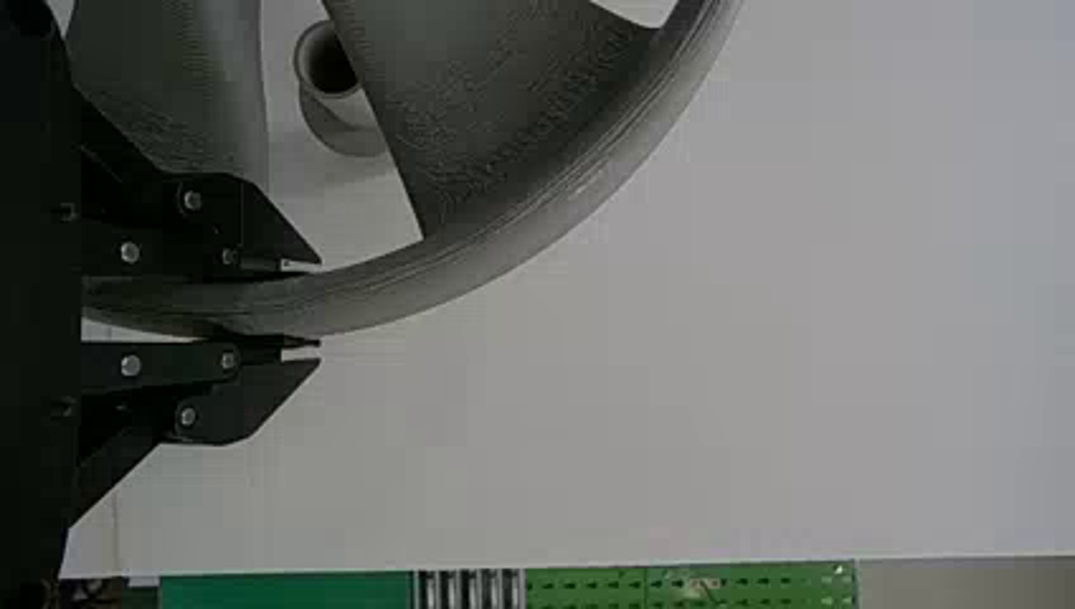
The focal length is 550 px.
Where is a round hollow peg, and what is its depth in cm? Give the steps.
Position in the image: (341, 107)
Opposite edges: (302, 35), (356, 155)
Size in the image = sqrt((356 - 302)**2 + (155 - 35)**2) = 132 px
Real size ~ 6.2 cm
Depth = focal length * real size / size in the image = 550 * 6.2 / 132 = 25.8 cm
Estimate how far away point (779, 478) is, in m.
0.367
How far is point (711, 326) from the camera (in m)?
0.369
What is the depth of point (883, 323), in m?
0.368
